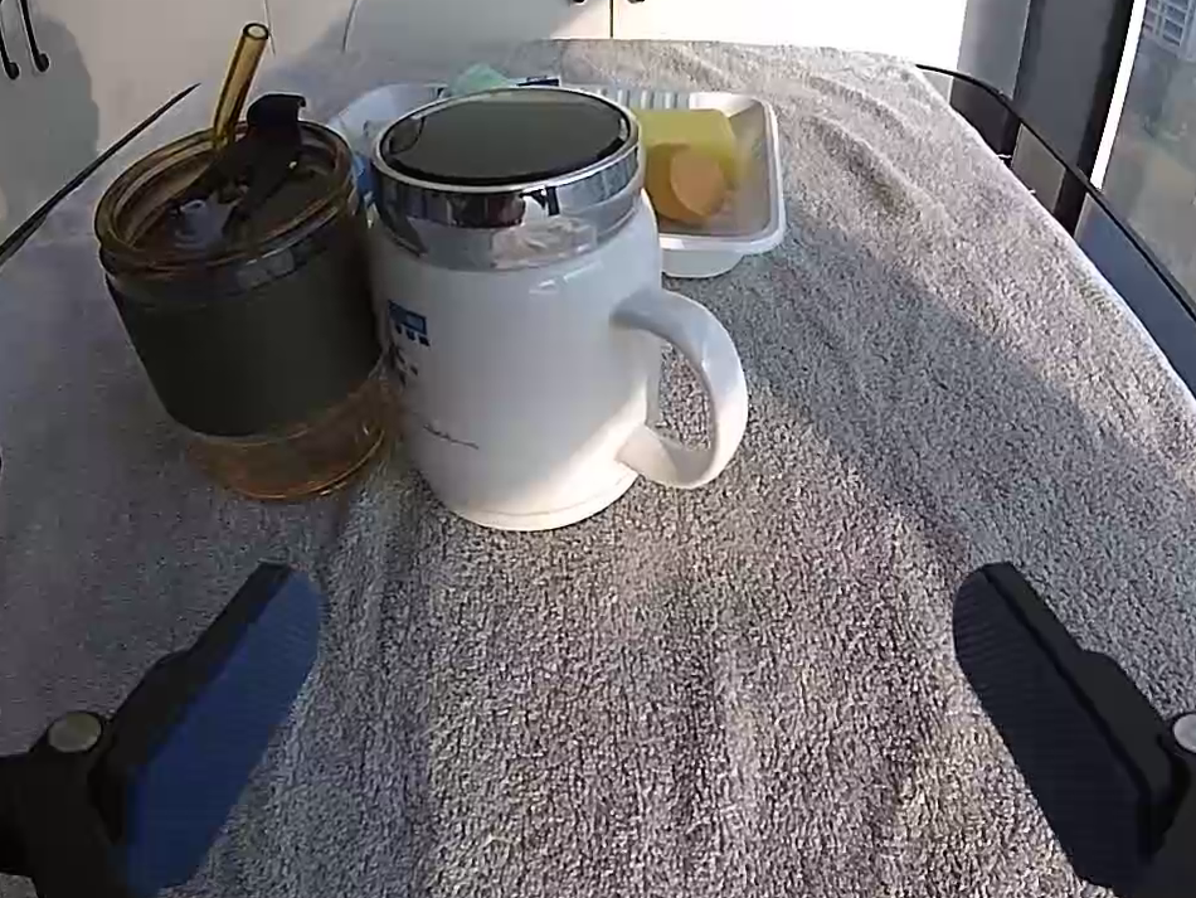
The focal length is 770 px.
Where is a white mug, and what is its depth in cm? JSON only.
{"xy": [529, 312], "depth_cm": 19.6}
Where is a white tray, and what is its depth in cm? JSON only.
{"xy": [753, 222], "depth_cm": 36.4}
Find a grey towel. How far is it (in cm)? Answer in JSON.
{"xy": [655, 801], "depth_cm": 17.5}
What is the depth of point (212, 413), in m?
0.213
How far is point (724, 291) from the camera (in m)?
0.353
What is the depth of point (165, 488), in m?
0.251
